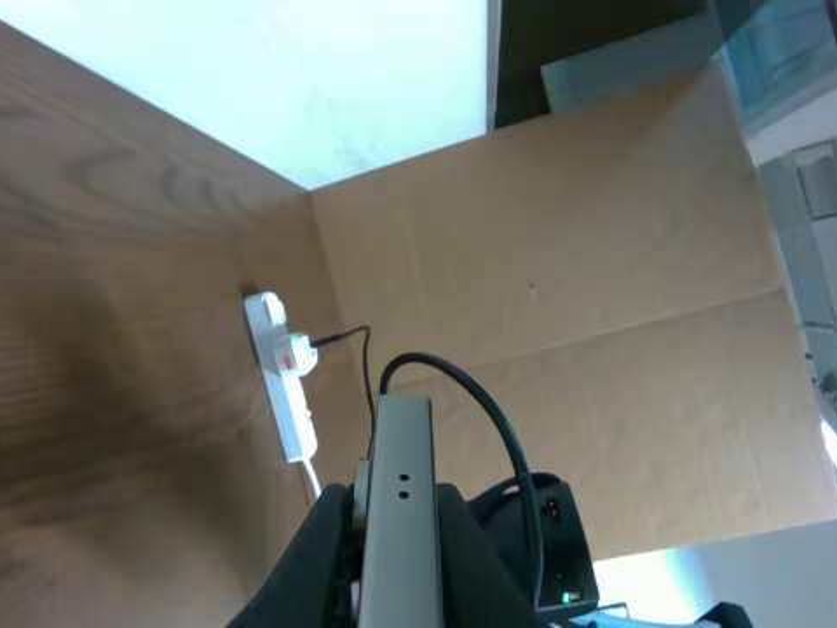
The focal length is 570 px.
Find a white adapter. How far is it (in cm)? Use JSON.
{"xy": [285, 349], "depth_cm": 65.6}
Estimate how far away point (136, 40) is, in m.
0.46
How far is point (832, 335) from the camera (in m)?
2.75
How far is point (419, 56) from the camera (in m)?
0.60
